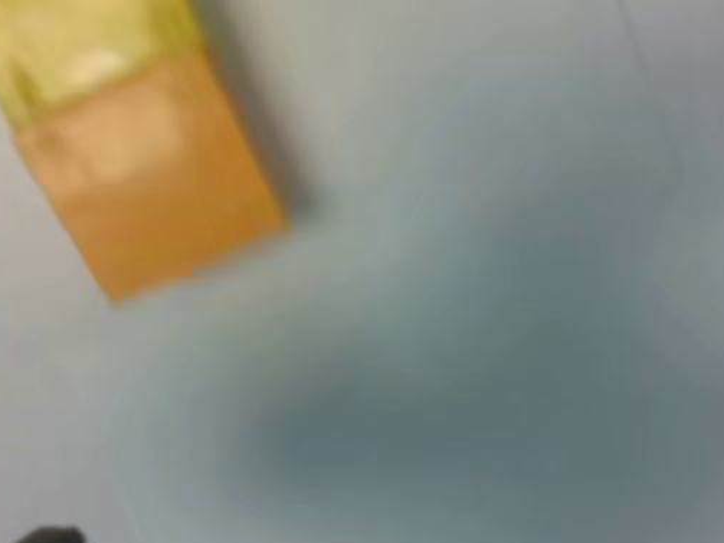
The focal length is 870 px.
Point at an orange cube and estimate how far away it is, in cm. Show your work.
Location: (148, 172)
Edge pixels: (107, 89), (195, 270)
Span in pixels = √((195 - 107)² + (270 - 89)²) = 201 px
Actual span ≈ 3.9 cm
Depth = focal length · actual span / span in pixels = 870 · 3.9 / 201 = 16.9 cm
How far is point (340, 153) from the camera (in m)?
0.209
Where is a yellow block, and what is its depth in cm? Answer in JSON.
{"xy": [46, 54], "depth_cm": 16.8}
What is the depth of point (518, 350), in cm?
22.7
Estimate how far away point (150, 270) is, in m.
0.184
